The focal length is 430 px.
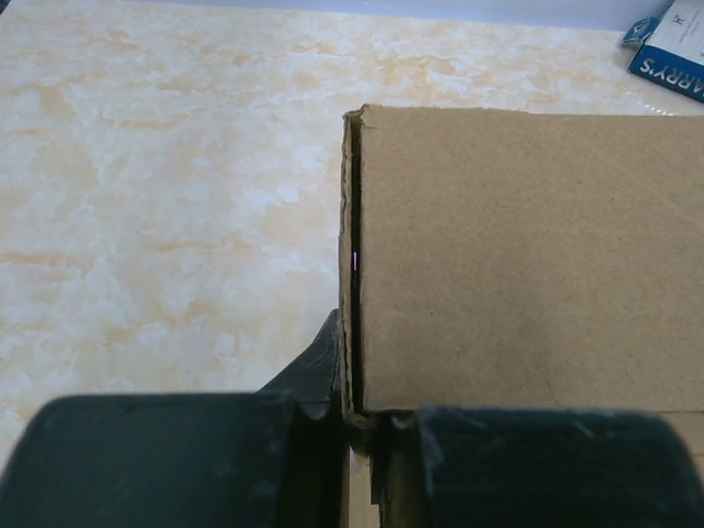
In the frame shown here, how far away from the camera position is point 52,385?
269 mm

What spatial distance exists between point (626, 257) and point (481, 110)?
1.47 inches

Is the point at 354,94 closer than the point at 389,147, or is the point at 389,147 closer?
the point at 389,147

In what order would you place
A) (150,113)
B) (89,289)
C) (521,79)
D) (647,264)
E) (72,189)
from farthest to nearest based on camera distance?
(521,79)
(150,113)
(72,189)
(89,289)
(647,264)

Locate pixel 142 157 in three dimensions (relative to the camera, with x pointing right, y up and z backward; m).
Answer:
(-0.182, 0.090, -0.361)

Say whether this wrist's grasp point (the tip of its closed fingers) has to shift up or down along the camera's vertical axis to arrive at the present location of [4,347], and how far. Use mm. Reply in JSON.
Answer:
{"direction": "down", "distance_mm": 35}

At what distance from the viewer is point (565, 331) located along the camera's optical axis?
6.6 centimetres

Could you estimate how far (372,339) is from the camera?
2.54 inches

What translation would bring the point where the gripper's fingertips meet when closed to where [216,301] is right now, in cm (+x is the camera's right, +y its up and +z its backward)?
(-10.0, -0.7, -15.1)

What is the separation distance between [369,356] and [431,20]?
0.50 m

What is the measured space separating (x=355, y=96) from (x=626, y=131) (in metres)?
0.35

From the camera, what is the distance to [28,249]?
31.5 centimetres

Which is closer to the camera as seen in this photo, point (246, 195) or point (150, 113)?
point (246, 195)

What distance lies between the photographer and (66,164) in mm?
355

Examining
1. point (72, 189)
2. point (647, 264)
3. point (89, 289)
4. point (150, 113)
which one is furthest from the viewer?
point (150, 113)

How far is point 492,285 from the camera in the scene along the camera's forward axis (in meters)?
0.07

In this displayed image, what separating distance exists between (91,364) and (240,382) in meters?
0.10

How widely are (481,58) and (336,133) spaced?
185mm

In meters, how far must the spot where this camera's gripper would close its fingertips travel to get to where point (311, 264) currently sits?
0.17

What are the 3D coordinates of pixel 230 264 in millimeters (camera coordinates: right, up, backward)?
(-93, 0, -315)

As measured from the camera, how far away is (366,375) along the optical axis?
62 mm

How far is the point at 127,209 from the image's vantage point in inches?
13.20

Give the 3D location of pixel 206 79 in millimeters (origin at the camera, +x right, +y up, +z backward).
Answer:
(-146, 178, -410)

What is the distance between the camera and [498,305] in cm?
6.7

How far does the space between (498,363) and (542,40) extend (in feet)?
1.66

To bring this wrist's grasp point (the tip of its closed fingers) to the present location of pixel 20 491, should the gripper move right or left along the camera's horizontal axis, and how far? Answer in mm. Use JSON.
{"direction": "left", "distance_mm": 25}

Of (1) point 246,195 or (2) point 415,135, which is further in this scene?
(1) point 246,195
